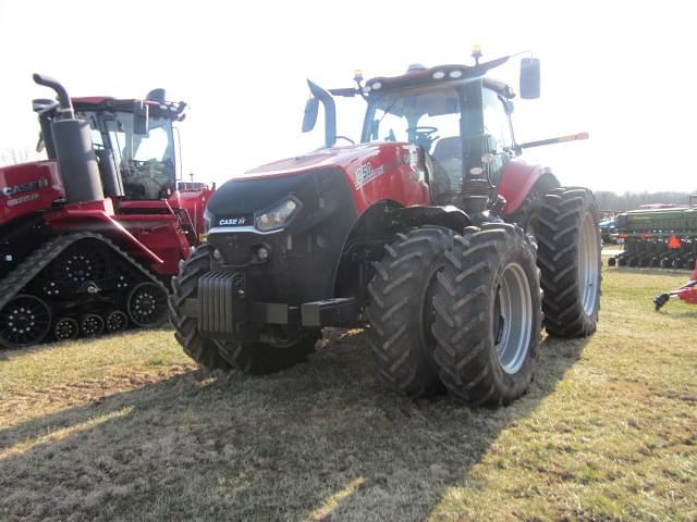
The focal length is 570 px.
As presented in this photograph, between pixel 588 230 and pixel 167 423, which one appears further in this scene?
pixel 588 230

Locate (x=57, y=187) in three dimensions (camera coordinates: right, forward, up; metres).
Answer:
(-3.57, 6.93, 0.90)

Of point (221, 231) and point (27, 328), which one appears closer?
point (221, 231)

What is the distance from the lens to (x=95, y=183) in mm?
6887

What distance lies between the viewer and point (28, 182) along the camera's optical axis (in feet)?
22.2

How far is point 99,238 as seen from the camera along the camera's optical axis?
23.5 ft

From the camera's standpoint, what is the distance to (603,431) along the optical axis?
3361 mm

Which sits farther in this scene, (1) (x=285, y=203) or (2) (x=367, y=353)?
(2) (x=367, y=353)

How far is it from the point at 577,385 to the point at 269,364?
240cm

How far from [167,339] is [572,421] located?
4644mm

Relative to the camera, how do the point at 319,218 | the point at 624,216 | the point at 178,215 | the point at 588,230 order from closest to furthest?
the point at 319,218, the point at 588,230, the point at 178,215, the point at 624,216

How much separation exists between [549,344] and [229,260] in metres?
3.38

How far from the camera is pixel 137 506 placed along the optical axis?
264 cm

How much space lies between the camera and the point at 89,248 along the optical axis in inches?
287

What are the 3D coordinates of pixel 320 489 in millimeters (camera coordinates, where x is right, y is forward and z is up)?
(-134, 2727, -1105)

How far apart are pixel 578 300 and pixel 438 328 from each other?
8.81 feet

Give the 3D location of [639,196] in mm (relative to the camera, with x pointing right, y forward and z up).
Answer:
(29911, 58062, 6653)

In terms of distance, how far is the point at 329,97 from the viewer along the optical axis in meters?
5.06

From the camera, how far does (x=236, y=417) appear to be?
371 cm

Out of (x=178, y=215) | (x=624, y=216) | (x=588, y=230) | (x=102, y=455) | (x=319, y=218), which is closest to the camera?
(x=102, y=455)

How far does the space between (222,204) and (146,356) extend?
2.52 meters

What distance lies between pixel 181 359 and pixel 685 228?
14104 mm

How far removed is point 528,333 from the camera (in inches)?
170
